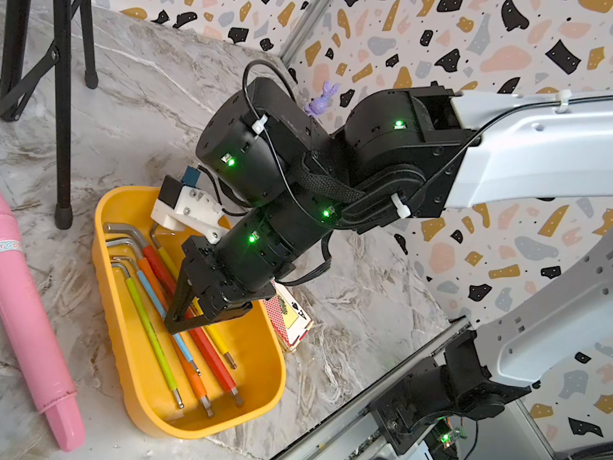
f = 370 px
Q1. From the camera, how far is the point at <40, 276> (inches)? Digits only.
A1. 12.4

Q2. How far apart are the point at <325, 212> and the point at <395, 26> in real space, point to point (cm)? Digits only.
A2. 73.0

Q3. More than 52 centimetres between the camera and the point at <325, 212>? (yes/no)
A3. No

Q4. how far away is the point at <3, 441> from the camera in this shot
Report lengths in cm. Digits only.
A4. 23.3

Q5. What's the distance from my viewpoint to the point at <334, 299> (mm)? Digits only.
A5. 607

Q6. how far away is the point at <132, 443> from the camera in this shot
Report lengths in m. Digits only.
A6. 0.298

